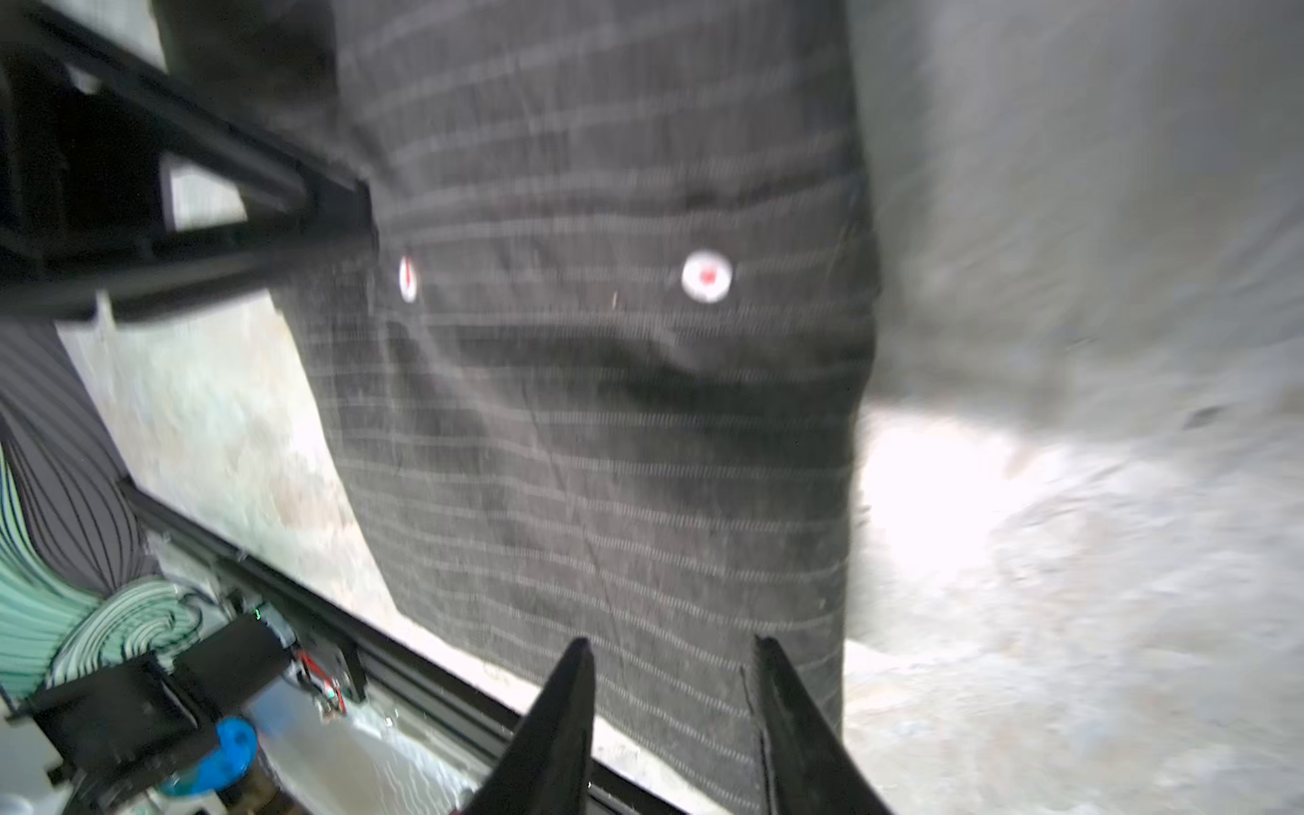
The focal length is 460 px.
Query: What's the grasp width for the pale round button @ column 708, row 269 in m? Return JSON.
Result: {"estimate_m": 0.012}
Query: Which one is more distant from the lens: the fabric @ column 591, row 437 or the pale round button @ column 708, row 269? Return JSON.
Result: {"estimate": "fabric"}
